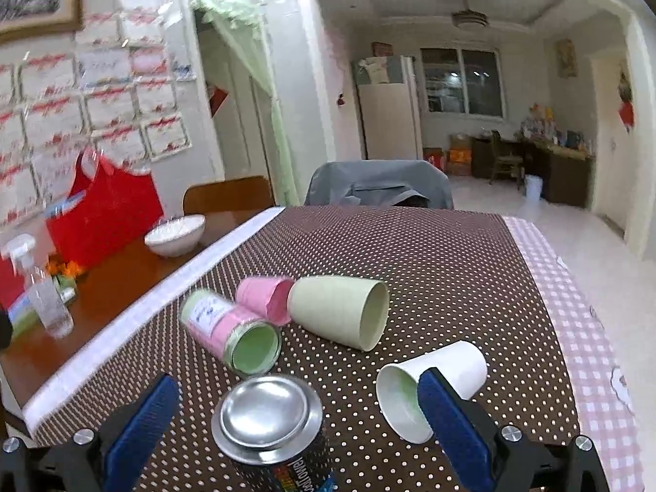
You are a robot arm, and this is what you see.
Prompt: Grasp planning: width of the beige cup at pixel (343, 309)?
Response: approximately 7.1 cm

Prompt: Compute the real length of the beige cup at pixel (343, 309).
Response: approximately 12.1 cm

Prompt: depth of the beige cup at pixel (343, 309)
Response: approximately 30.6 cm

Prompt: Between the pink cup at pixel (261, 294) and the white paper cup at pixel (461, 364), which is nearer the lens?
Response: the white paper cup

